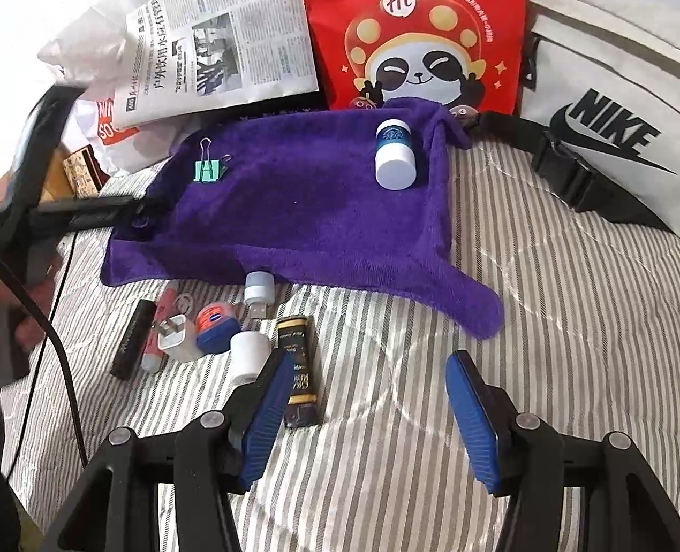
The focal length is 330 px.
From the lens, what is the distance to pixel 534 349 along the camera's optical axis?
18.6cm

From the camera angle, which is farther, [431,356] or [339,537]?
[431,356]

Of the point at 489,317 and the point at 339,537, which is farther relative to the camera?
the point at 489,317

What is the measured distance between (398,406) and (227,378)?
0.402 ft

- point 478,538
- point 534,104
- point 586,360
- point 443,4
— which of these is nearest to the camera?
point 478,538

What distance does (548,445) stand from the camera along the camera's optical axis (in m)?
0.059

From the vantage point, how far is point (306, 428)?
0.193m

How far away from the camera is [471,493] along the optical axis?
0.147 m

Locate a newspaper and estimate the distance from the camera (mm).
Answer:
(213, 53), 319 mm

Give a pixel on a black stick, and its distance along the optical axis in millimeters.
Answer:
(133,347), 251 millimeters

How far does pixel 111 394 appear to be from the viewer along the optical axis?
23.4 cm

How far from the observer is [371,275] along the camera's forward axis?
217 millimetres

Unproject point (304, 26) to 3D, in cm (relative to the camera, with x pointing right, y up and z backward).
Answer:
(-4.5, 26.9, -28.1)

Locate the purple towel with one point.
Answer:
(309, 208)

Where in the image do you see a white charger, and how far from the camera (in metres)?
[175, 336], 0.221 metres

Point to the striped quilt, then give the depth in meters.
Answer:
(577, 336), 0.182 meters

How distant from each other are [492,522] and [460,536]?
2.0 centimetres

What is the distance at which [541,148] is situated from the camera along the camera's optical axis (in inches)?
10.11

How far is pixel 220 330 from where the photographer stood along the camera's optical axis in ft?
0.735

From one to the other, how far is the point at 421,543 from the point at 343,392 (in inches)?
4.28

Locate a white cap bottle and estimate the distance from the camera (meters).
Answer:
(250, 352), 0.204 meters

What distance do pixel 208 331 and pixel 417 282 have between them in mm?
152

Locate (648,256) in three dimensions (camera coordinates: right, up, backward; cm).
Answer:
(27.2, 1.7, -19.7)
